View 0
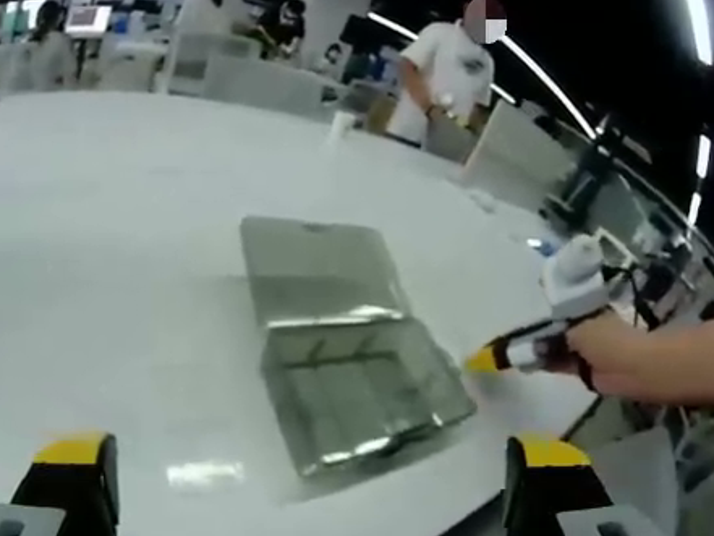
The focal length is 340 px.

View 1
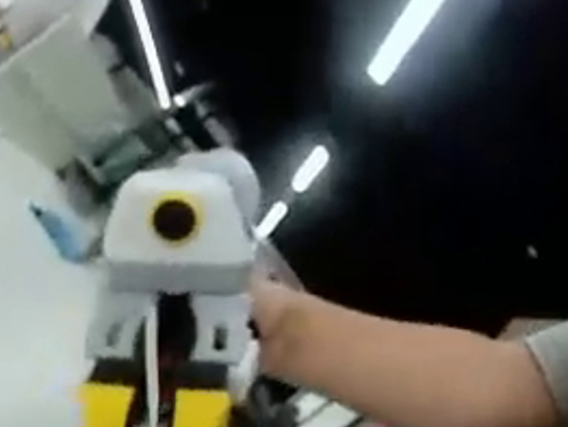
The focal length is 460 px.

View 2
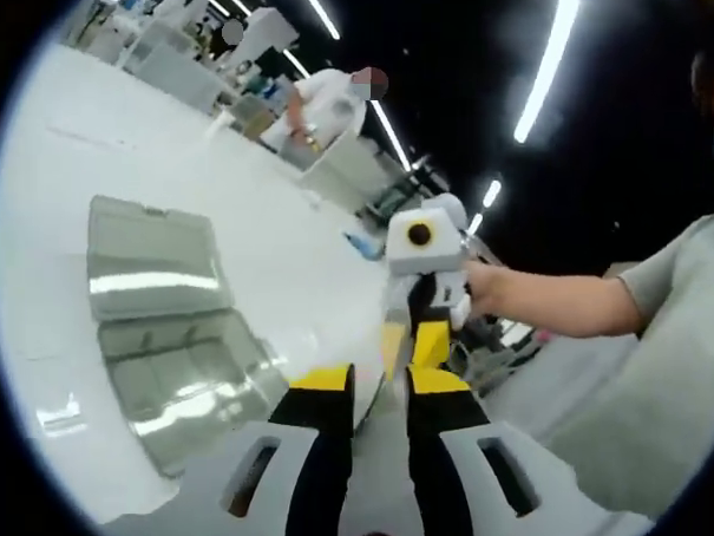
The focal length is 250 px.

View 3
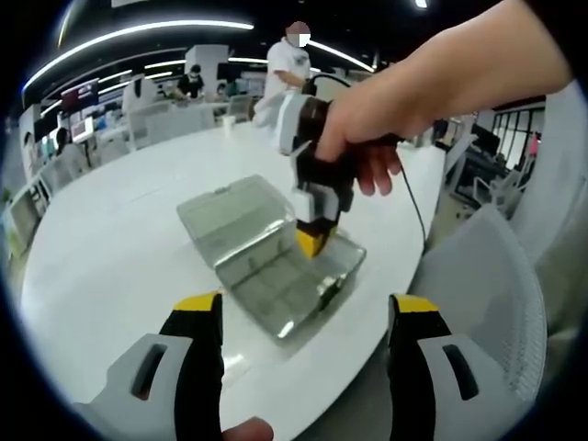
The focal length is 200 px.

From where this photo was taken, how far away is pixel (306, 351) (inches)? 7.1 in
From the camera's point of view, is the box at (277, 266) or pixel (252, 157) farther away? pixel (252, 157)
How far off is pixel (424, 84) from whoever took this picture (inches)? 3.8 in
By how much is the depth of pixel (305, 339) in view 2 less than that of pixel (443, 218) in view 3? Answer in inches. 59.9 in
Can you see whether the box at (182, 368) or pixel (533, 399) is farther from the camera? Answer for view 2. pixel (533, 399)
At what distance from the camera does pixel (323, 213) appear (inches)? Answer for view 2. 44.6 in
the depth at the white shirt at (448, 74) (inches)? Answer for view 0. 59.0 in
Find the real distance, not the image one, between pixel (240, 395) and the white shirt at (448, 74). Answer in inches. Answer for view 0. 68.8 in
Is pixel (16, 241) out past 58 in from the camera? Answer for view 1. no
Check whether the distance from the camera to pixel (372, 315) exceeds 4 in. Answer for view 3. yes
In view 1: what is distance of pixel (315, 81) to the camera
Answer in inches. 157.5 in
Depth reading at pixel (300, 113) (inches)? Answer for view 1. 174.5 in
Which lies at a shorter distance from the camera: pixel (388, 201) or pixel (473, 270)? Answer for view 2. pixel (473, 270)
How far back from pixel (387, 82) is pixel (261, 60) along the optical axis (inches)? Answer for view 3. 131.7 in
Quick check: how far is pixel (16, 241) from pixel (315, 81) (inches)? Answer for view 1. 141.2 in
